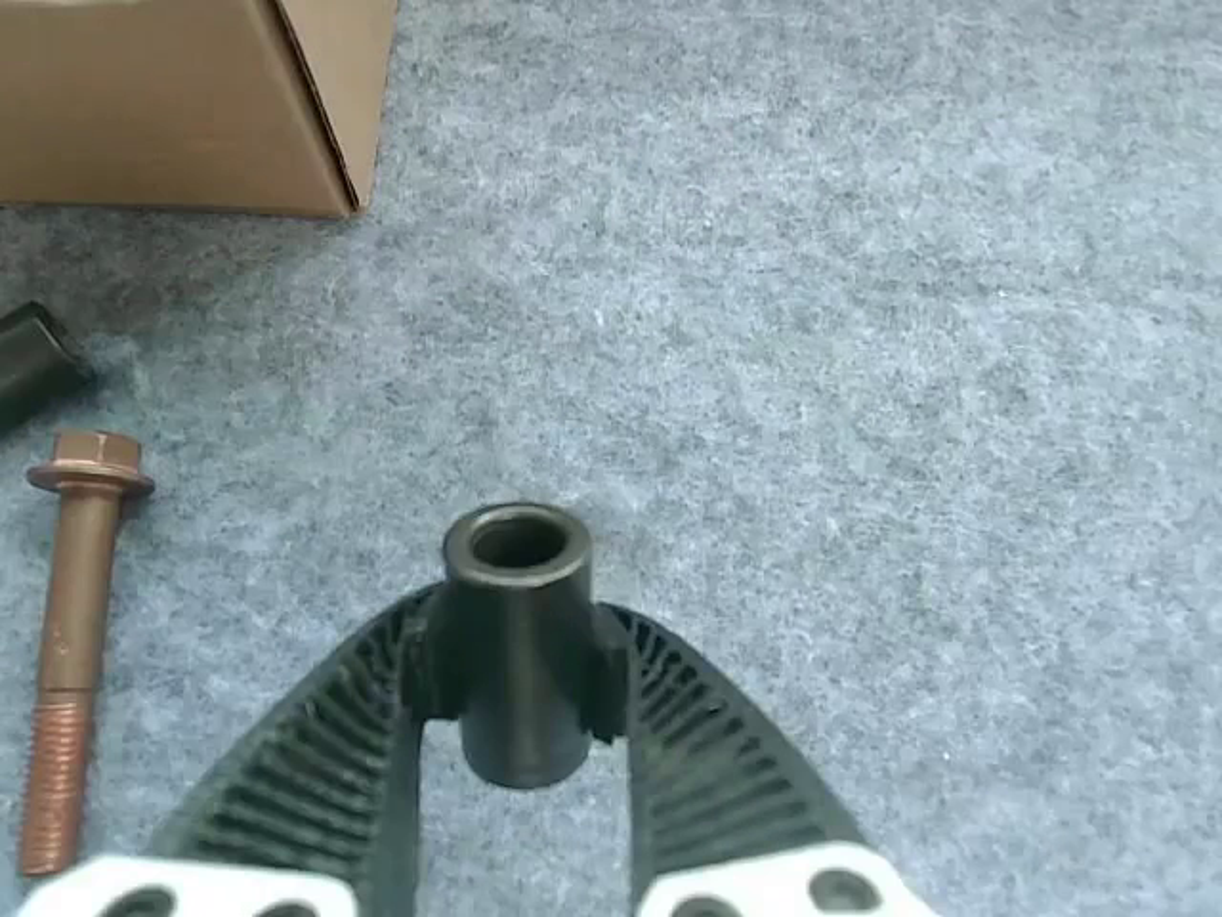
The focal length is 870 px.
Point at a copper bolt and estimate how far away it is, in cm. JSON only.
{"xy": [90, 469], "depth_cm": 15.2}
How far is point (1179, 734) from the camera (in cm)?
15.6
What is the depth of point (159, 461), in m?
0.168
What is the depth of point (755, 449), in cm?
17.2
